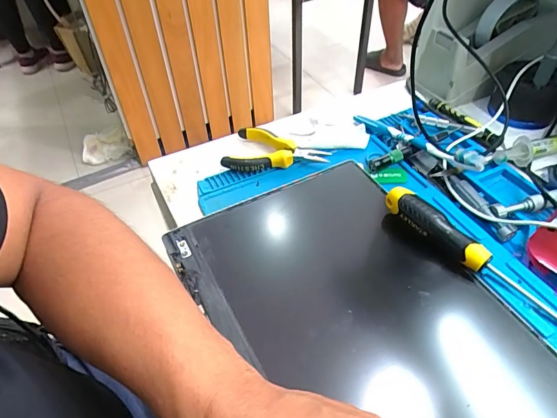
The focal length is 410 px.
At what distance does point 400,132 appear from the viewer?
0.485 metres

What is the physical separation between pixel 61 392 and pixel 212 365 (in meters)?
0.148

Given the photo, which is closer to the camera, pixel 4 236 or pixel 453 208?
pixel 4 236

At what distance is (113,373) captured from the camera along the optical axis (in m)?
0.263

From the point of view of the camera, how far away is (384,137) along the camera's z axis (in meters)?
0.498

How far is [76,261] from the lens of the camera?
28.2 cm

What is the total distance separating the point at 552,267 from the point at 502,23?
1.129ft

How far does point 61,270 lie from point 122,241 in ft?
0.145

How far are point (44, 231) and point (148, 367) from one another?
0.129m

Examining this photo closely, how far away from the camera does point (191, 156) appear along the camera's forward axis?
50.0cm

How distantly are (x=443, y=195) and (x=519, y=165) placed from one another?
0.100 meters

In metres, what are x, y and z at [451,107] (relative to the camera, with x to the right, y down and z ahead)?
(0.230, -0.134, 0.539)

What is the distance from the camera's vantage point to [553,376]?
0.297 metres

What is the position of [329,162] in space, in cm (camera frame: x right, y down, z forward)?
(5.9, -5.4, 46.9)

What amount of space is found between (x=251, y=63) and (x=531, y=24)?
38.78 inches

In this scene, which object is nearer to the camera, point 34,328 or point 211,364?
point 211,364

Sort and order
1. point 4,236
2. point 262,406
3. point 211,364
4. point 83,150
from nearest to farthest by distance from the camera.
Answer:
point 262,406, point 211,364, point 4,236, point 83,150

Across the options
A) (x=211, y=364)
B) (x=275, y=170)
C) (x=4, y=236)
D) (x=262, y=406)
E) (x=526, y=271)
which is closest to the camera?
(x=262, y=406)

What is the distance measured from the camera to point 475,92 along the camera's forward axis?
1.788 ft

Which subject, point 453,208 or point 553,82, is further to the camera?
point 553,82

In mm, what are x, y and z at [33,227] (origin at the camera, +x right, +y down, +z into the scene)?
(-177, 13, 293)

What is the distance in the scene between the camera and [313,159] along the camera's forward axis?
471mm

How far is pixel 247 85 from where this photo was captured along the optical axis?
5.080ft
